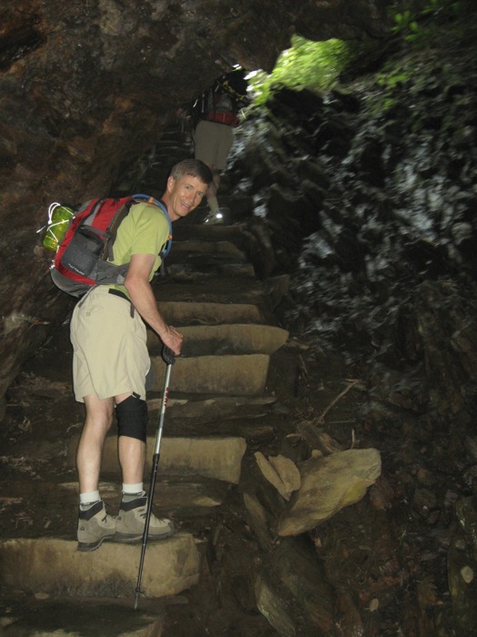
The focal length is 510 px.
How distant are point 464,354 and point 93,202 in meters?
3.35

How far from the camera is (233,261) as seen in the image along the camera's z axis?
699 cm

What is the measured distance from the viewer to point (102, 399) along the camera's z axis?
333 cm

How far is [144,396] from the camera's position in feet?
11.3

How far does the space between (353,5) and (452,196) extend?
250 cm

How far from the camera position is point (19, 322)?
461cm

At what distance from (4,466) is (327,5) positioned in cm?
522

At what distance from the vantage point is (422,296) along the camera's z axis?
5.18m

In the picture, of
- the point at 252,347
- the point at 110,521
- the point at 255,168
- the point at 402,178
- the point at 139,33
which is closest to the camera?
the point at 110,521

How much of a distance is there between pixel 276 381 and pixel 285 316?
131 centimetres

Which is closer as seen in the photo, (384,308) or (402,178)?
(384,308)

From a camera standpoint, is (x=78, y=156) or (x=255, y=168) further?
(x=255, y=168)

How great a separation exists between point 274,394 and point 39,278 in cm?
249

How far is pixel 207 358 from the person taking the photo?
5.04m

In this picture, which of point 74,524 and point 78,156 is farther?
point 78,156

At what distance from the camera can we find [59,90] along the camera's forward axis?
4.11m

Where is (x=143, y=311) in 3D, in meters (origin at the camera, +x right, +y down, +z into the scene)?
(-0.61, -0.04, 3.25)

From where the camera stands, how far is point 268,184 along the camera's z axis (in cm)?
836

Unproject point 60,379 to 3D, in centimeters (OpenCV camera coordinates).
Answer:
(-179, 61, 511)

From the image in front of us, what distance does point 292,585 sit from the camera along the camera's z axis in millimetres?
3572

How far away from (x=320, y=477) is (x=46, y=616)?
83.5 inches

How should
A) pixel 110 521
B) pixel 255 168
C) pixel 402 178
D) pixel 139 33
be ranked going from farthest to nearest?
pixel 255 168 → pixel 402 178 → pixel 139 33 → pixel 110 521

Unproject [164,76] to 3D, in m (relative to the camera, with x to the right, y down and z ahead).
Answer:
(-0.68, -2.22, 4.69)
